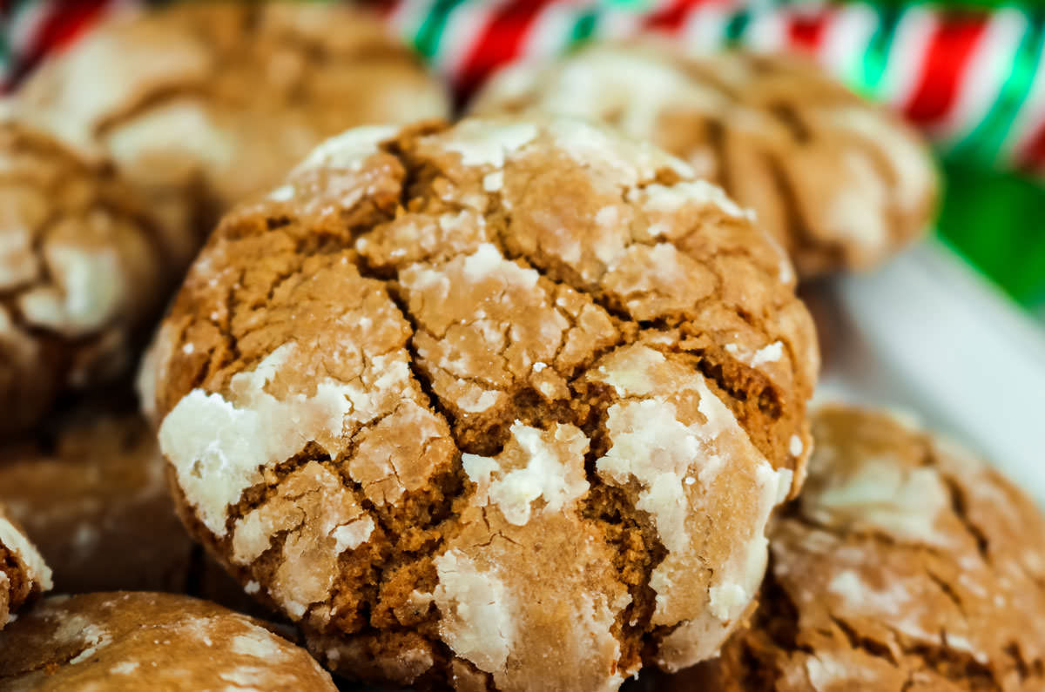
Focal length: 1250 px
<question>Please estimate the real-world length of the golden brown cookie at pixel (751, 139), taking its longest visible dimension.
(a) 5.0 centimeters (b) 2.7 centimeters (c) 1.4 centimeters</question>
<answer>(a) 5.0 centimeters</answer>
<question>What's the camera's distance to the golden brown cookie at pixel (751, 139)?
(a) 13.8 centimeters (b) 29.7 centimeters (c) 64.1 centimeters</question>
<answer>(a) 13.8 centimeters</answer>
